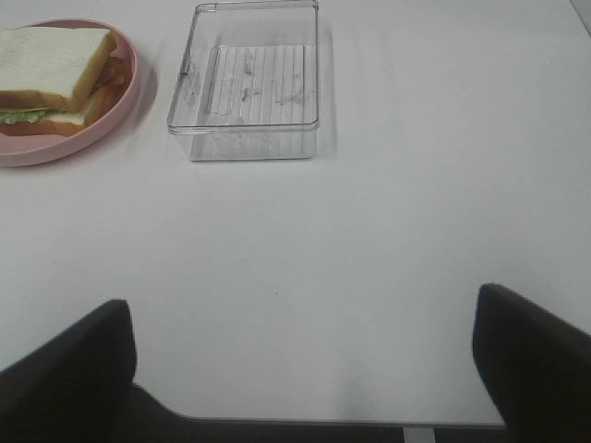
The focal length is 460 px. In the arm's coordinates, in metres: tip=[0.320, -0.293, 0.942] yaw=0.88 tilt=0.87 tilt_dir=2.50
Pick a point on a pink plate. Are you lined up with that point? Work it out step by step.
Pink plate: pixel (23, 149)
Where the gripper would land, going straight down: (306, 406)
Error right in the picture ≈ -0.268 m
Error up in the picture ≈ 0.233 m
Picture right, in the arm's axes = (cos(yaw), sin(yaw)) = (cos(0.88), sin(0.88)) = (0.637, 0.771)
Picture up, in the arm's axes = (-sin(yaw), cos(yaw)) = (-0.771, 0.637)
Move = error right × picture right + error up × picture up = -0.268 × (0.637, 0.771) + 0.233 × (-0.771, 0.637) = (-0.350, -0.058) m
Goal = tip + move = (0.320, -0.293) + (-0.350, -0.058) = (-0.030, -0.351) m
Distance to move = √((-0.350)² + (-0.058)²) = 0.355 m
Lined up (within 0.02 m)? 0.355 ≥ 0.02, so no
